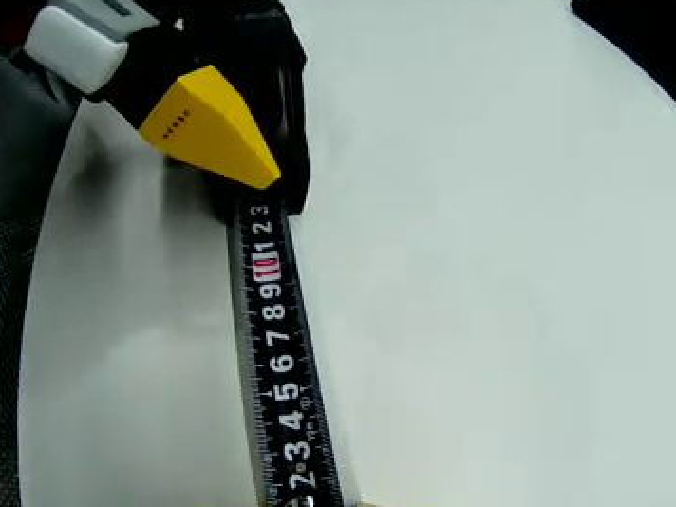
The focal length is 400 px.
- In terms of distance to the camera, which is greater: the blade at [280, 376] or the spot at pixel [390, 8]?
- the spot at pixel [390, 8]
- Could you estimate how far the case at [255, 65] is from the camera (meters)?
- 0.137 m
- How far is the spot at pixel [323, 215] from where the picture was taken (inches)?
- 7.3 in
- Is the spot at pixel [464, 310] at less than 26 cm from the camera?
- yep
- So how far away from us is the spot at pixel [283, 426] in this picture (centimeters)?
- 11.8 cm
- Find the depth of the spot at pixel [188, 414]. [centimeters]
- 13.2 cm
